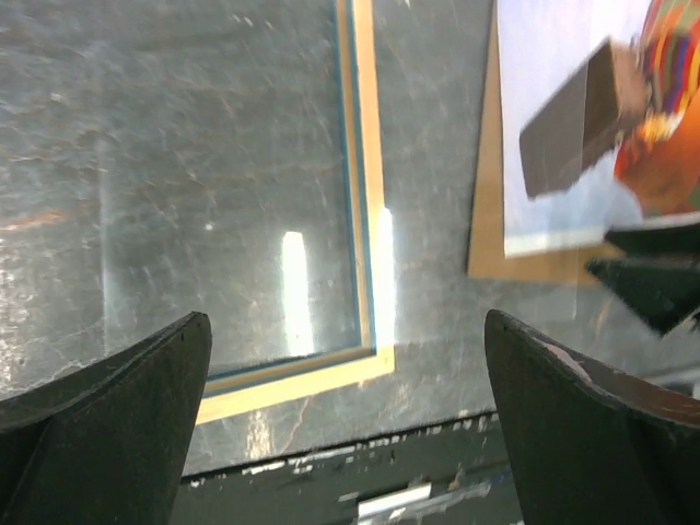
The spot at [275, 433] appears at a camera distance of 32.9 cm.
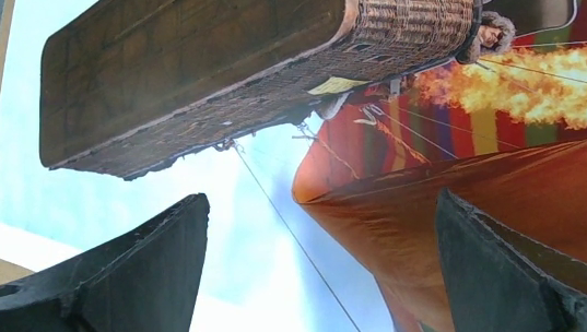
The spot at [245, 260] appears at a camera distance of 18.1 cm.
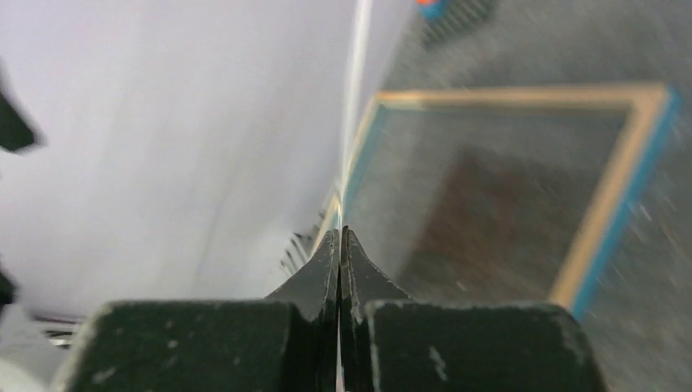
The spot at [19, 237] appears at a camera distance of 59.8 cm.
